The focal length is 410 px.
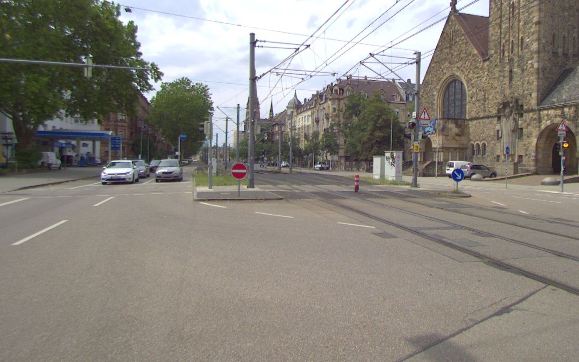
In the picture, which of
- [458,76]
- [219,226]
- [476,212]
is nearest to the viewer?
[219,226]

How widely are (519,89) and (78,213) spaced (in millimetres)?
42162

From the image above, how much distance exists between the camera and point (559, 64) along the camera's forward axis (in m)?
38.1

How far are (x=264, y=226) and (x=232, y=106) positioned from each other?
38338mm

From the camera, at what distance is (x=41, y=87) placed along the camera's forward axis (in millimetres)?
34672

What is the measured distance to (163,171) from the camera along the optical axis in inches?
1058

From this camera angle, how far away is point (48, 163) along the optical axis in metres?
44.5

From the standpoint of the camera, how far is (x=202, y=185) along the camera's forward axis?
73.3 ft

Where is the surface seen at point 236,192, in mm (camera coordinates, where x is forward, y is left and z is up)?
(17481, 2237, -464)

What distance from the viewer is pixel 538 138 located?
1496 inches

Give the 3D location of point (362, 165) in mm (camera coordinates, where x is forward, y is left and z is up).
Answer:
(63660, -11560, 2319)

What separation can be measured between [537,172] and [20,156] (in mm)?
47805

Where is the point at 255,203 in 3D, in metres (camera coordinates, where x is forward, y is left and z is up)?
(13.85, 1.15, -0.71)

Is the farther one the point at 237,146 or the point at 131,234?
the point at 237,146

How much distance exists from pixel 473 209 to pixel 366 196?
4.74 m

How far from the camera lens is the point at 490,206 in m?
13.3

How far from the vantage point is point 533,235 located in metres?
7.89

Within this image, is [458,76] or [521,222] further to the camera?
[458,76]

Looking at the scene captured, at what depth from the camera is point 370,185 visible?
23.6m

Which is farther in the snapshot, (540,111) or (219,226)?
(540,111)

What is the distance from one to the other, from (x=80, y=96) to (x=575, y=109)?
155ft

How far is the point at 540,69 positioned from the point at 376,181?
23.4 metres

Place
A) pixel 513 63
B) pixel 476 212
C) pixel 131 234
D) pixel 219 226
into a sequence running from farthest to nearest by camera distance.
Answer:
1. pixel 513 63
2. pixel 476 212
3. pixel 219 226
4. pixel 131 234
